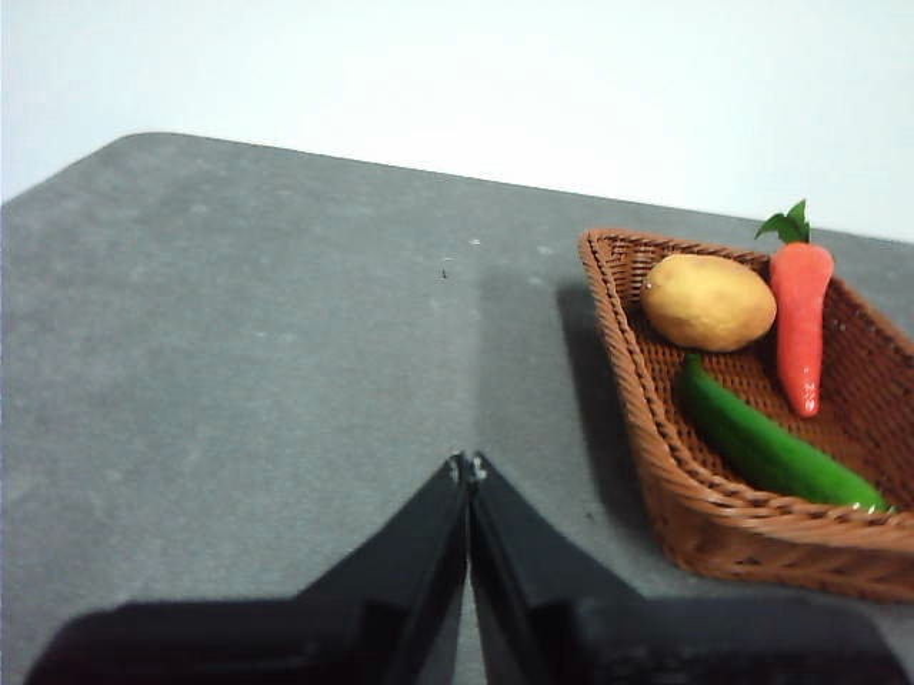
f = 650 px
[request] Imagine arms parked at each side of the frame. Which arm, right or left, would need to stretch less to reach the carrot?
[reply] right
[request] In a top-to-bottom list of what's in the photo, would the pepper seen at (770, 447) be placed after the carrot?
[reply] yes
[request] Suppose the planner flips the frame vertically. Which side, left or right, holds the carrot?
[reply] right
